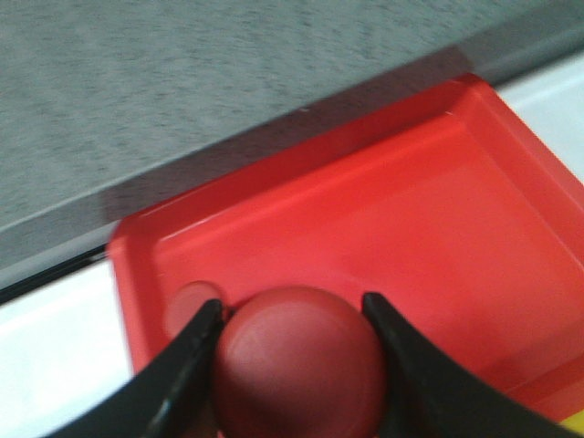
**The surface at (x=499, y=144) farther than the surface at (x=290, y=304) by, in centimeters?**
about 25.9 cm

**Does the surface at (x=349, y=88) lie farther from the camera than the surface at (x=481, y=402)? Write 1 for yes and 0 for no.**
1

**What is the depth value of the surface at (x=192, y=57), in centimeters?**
about 34.9 cm

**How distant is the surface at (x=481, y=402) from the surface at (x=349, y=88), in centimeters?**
about 26.8 cm

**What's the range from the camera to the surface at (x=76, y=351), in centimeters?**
about 35.2 cm

